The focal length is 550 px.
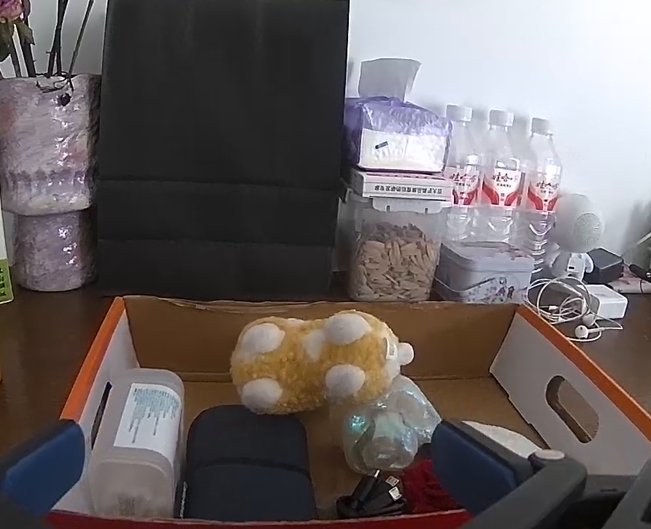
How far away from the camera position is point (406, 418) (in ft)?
1.034

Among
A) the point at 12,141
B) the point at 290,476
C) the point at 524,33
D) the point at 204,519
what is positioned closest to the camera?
the point at 204,519

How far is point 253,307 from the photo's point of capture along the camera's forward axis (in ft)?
1.328

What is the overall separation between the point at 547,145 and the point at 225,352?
516 mm

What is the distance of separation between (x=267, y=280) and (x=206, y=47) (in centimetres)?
25.5

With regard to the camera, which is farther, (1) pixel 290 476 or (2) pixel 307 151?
(2) pixel 307 151

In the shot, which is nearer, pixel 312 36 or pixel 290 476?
pixel 290 476

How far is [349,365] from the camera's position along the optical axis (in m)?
0.301

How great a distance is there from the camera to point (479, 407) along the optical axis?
413mm

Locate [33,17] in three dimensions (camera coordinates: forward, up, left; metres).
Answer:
(0.537, 0.304, 0.338)

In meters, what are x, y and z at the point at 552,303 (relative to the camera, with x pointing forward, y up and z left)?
(0.637, -0.045, -0.284)

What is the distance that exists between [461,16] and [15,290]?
2.107 ft

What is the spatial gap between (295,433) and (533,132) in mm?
544

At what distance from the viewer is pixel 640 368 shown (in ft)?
1.644

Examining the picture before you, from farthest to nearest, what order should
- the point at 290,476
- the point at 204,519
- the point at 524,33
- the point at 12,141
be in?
the point at 524,33, the point at 12,141, the point at 290,476, the point at 204,519

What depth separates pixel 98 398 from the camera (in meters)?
0.282

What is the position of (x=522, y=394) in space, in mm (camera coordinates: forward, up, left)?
(410, -101, -160)

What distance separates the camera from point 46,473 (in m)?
0.103

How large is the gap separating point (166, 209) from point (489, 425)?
0.378 m

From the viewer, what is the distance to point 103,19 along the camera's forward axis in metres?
0.561

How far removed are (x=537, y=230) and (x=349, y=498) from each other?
53.0 centimetres

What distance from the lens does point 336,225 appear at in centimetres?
62.6

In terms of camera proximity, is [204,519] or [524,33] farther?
[524,33]
